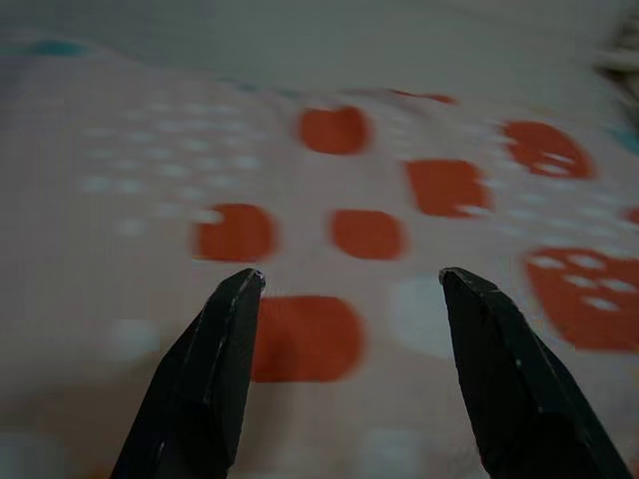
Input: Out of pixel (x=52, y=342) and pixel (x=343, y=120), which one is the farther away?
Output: pixel (x=343, y=120)
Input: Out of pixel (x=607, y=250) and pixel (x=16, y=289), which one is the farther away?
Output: pixel (x=607, y=250)
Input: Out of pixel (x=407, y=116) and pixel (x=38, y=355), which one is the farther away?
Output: pixel (x=407, y=116)
